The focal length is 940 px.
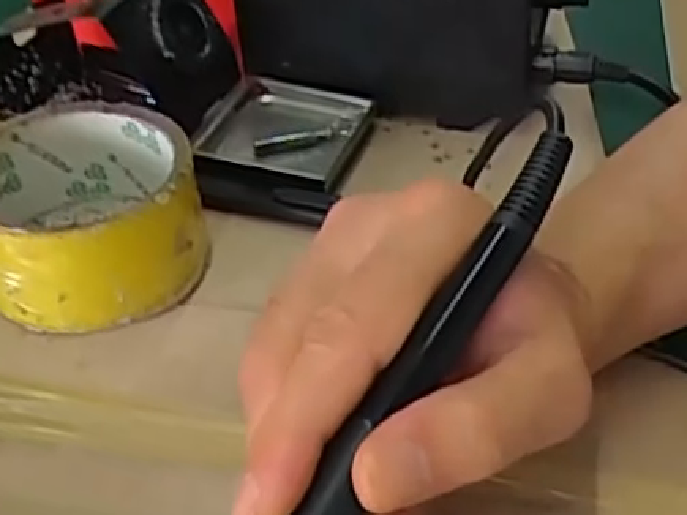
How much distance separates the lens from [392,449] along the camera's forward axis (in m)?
0.204

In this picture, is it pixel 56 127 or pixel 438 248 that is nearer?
pixel 438 248

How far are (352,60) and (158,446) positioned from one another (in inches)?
8.52

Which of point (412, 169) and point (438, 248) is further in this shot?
point (412, 169)

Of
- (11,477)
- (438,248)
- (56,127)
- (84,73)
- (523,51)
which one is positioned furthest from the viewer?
(84,73)

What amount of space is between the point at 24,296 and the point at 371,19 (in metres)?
0.194

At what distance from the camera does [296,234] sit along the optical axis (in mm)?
396

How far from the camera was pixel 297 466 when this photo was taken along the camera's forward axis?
0.685 feet

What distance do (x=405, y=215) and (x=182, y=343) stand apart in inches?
5.42

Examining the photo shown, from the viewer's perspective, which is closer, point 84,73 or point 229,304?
point 229,304

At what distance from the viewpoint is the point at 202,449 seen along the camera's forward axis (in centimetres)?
31.5

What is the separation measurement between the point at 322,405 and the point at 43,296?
0.545 feet

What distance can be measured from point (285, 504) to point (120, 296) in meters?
0.165

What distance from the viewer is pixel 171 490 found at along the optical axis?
304 mm

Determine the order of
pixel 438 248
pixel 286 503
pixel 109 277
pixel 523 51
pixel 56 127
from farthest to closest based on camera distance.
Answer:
pixel 523 51 → pixel 56 127 → pixel 109 277 → pixel 438 248 → pixel 286 503

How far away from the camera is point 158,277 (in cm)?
35.6

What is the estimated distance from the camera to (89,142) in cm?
40.0

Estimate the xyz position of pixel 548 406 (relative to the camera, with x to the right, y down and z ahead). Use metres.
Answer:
(0.050, 0.036, 0.225)

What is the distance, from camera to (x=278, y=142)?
1.418 ft

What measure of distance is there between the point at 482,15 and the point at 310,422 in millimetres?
264

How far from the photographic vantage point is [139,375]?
1.116ft

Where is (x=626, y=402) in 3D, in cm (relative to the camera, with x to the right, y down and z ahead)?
(10.0, 5.1, 32.6)

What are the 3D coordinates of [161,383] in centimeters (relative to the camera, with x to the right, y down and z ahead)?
(-6.3, 4.4, 33.7)
